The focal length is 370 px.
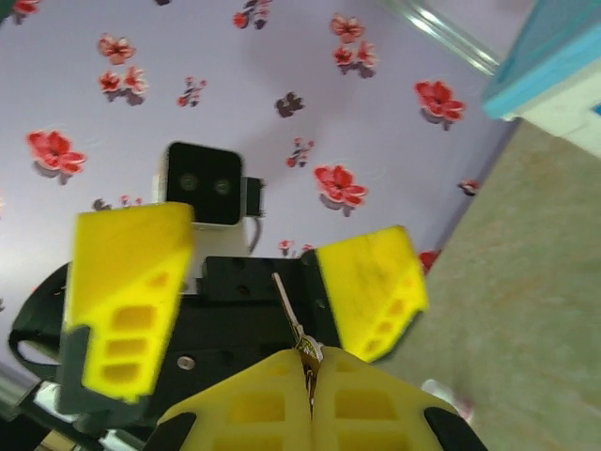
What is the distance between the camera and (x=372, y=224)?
75.0cm

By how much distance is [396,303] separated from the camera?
0.453 feet

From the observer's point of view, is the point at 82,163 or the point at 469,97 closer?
the point at 82,163

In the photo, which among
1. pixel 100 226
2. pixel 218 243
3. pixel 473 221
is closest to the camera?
pixel 100 226

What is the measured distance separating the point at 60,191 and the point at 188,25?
0.411 meters

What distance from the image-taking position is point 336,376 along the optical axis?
0.076 metres

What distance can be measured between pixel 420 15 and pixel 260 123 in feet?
1.303

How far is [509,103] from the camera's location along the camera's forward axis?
0.323m

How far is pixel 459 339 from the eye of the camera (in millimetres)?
483

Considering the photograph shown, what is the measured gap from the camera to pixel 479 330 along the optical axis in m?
0.458

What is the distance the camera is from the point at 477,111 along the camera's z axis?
767mm

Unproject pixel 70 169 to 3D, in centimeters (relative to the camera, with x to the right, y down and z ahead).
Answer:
(-45.0, -10.9, 70.3)

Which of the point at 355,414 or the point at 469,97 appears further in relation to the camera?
the point at 469,97

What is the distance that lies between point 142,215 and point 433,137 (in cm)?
75.9

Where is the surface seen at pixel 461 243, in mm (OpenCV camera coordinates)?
(273, 31, 627)

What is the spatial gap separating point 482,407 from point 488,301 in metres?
0.141

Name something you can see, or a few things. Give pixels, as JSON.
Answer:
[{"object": "thin dark-grey metal key", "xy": [286, 304]}]

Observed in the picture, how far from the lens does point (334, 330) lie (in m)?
0.162
